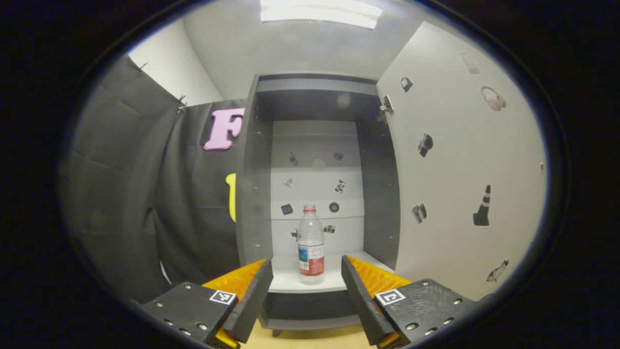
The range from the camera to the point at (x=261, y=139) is 52.3 centimeters.
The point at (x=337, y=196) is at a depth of 64.5 centimeters.
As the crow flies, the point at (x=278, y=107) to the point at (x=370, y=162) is 42.5 centimeters.
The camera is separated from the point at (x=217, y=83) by 212.7 centimeters.
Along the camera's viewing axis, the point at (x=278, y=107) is 57.0 centimeters out.
